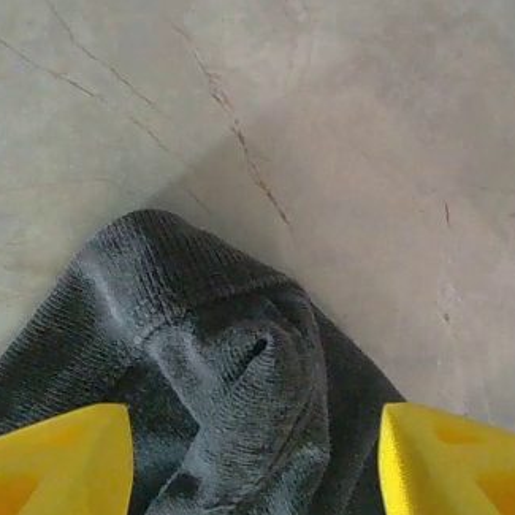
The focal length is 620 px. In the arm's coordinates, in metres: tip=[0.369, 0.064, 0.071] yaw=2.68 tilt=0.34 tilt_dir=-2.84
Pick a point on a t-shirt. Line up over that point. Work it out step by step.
T-shirt: at (213, 358)
Where the gripper would land: (222, 362)
Offset right in the image ≈ -0.001 m
Offset up in the image ≈ 0.000 m
Image right, in the arm's axes = (cos(yaw), sin(yaw)) = (cos(2.68), sin(2.68)) = (-0.895, 0.445)
Image up, in the arm's axes = (-sin(yaw), cos(yaw)) = (-0.445, -0.895)
Move = offset right × image right + offset up × image up = -0.001 × (-0.895, 0.445) + 0.000 × (-0.445, -0.895) = (0.001, 0.000) m
Target = tip + move = (0.369, 0.064) + (0.001, 0.000) = (0.370, 0.064) m
Distance to move = √(0.001² + 0.000²) = 0.001 m
Lined up before the move (within 0.02 m)? 0.001 < 0.02, so yes
